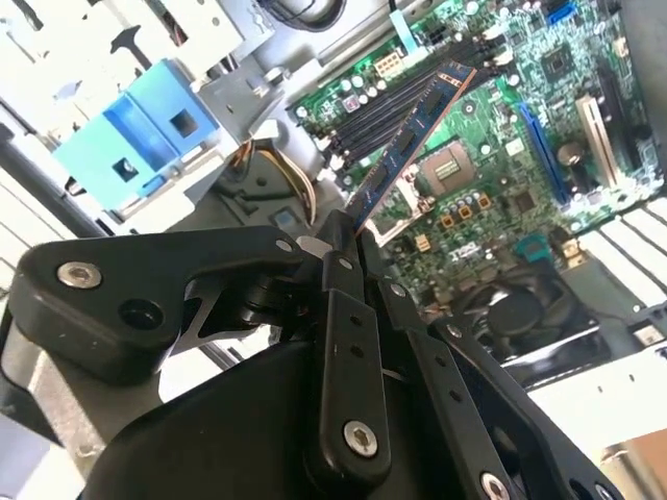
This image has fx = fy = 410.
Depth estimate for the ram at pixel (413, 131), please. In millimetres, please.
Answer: Close to 141 millimetres.
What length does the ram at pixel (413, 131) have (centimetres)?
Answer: Probably 6.3 centimetres.
